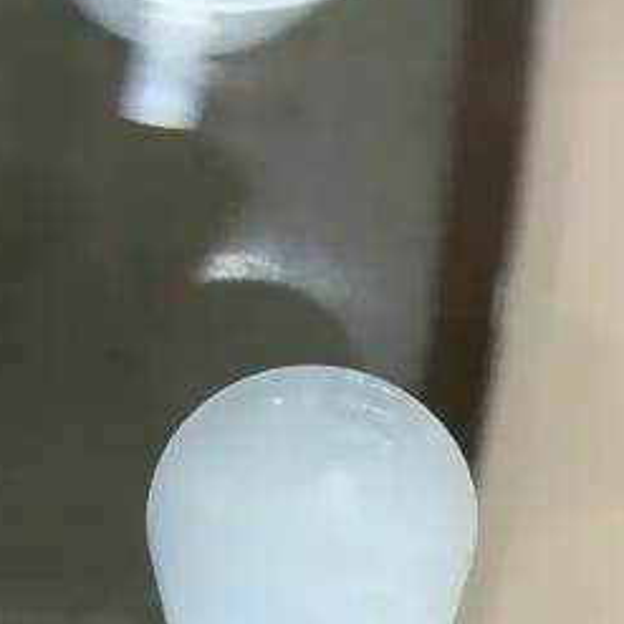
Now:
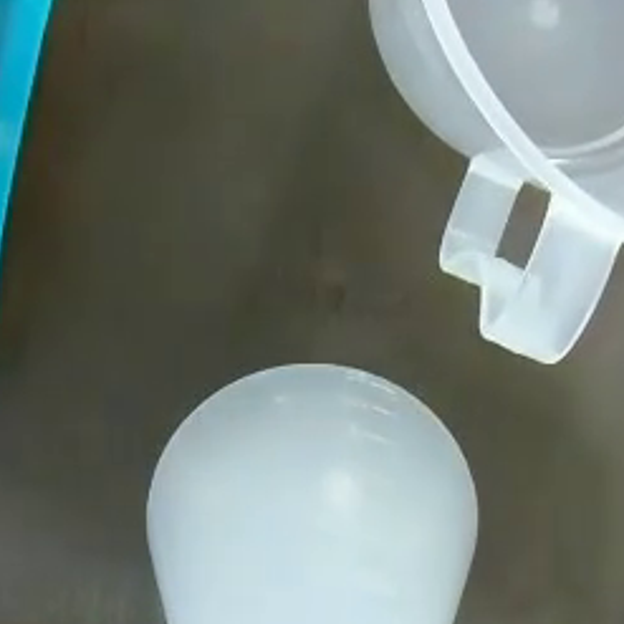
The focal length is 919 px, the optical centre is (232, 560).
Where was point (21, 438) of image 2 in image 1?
out of view
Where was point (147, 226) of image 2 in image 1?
out of view
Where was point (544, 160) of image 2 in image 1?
out of view
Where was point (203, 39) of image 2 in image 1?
out of view
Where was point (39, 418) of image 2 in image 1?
out of view
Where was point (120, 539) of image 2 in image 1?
out of view
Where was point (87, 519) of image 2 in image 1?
out of view
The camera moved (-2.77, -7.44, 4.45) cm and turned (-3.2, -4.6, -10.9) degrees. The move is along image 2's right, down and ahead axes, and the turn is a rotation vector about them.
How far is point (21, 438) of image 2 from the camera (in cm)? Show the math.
Match in image 1: out of view, so can't triangulate
Depth ~ 25.6 cm
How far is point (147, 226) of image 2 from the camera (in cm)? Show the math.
Match in image 1: out of view, so can't triangulate
Depth ~ 22.6 cm
